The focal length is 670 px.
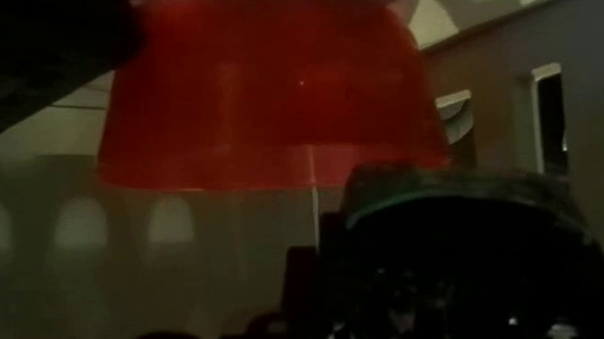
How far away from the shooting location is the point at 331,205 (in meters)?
0.337

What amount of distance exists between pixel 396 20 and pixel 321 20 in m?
0.033

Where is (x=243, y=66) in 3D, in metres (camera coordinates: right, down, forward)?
(-0.016, -0.028, 0.182)

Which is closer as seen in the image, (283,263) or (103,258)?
(103,258)

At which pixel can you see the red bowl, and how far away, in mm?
(270,85), 180 mm

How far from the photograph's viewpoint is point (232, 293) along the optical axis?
35.6 cm

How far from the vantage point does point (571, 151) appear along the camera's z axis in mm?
209

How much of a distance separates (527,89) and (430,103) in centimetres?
4.2

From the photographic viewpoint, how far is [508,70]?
0.230m

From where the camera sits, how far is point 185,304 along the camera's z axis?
1.126ft

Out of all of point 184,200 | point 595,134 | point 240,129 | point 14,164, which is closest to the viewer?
point 240,129

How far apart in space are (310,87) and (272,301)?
20.9 centimetres

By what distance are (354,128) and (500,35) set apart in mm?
82

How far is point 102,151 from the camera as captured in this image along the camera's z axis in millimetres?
208

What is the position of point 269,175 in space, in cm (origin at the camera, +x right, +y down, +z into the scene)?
(-1.2, 0.2, 24.3)

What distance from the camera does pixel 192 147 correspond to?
18.0 centimetres

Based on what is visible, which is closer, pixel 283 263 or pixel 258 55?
pixel 258 55

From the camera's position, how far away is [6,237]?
308 millimetres
